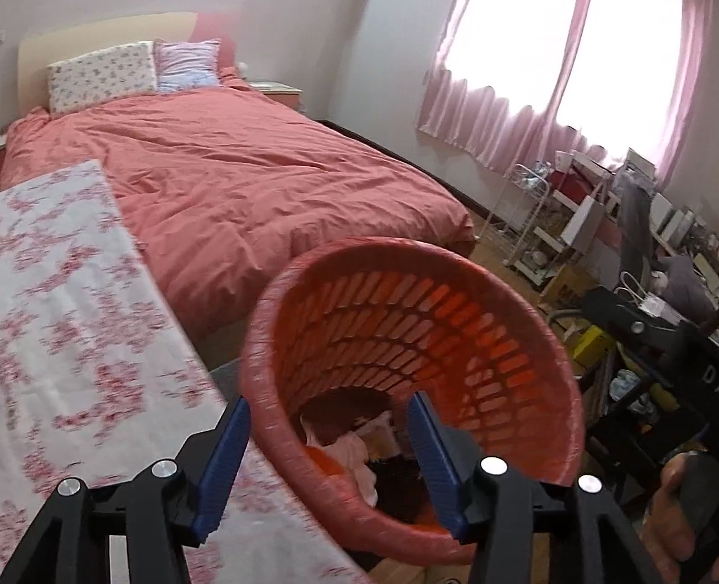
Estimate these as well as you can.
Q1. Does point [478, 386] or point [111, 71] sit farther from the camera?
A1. Point [111, 71]

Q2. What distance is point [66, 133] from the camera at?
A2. 97.9 cm

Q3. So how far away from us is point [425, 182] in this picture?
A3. 116.7 cm

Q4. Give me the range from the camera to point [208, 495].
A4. 6.6 cm

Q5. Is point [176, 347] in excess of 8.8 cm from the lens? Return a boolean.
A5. True

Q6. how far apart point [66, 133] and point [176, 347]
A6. 160.4 cm

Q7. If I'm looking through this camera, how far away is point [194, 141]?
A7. 105.7 cm

